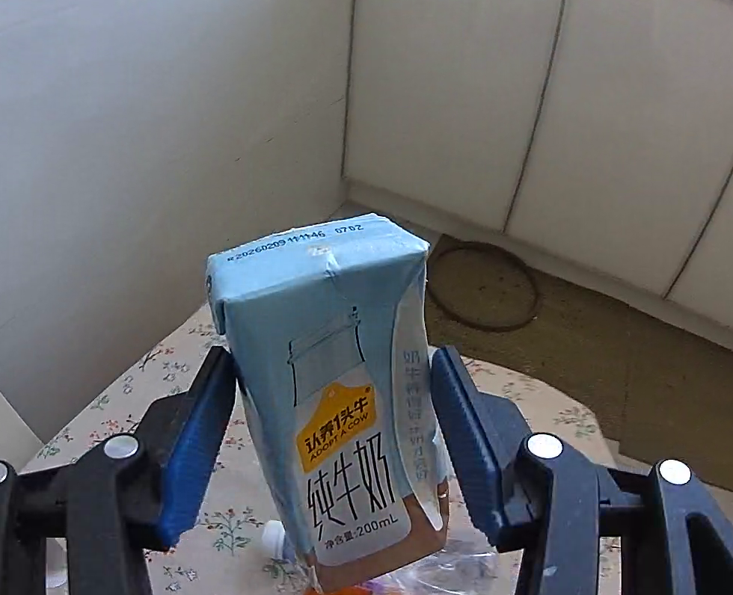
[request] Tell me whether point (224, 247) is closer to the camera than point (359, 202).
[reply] yes
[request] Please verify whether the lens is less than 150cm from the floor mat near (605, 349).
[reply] yes
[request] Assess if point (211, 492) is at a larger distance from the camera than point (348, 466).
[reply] yes
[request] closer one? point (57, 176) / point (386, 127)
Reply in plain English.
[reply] Going with point (57, 176).
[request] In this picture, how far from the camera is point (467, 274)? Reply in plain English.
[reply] The depth is 102.2cm.
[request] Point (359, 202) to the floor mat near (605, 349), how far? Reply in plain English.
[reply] approx 68.2cm
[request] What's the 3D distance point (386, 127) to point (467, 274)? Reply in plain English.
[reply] roughly 37.0cm
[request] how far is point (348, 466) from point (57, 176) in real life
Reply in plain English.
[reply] 45.6cm
